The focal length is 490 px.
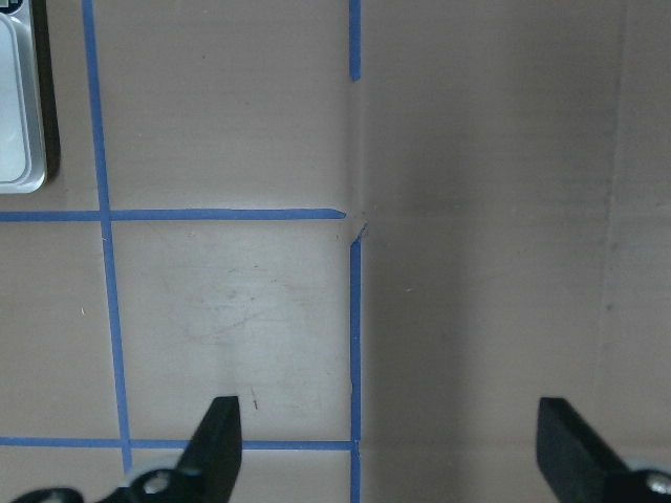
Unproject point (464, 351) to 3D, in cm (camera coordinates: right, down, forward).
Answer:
(12.4, 9.6, 47.4)

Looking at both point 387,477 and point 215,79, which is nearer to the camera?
point 215,79

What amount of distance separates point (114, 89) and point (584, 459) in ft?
1.519

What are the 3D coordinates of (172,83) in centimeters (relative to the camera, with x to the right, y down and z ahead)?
(-15.0, -15.4, 44.0)

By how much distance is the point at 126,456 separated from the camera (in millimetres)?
497

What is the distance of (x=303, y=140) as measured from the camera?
0.446 meters

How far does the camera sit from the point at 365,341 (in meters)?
0.474

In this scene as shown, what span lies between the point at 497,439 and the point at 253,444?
24.6cm

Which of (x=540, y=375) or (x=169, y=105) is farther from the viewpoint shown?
(x=540, y=375)

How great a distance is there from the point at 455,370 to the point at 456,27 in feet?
1.045

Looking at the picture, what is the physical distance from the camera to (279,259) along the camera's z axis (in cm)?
46.3

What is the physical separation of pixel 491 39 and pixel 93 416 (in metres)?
0.525

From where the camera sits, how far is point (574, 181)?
449mm

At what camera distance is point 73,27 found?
434 millimetres

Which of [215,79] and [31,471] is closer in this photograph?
[215,79]

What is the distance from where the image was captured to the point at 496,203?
0.453m

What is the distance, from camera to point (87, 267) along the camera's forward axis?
467 mm

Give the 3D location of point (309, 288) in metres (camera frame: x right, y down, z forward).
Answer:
(-0.027, 0.034, 0.467)

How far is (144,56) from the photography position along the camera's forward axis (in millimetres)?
437

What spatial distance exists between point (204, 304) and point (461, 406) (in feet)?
0.892

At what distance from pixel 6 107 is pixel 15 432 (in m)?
0.321
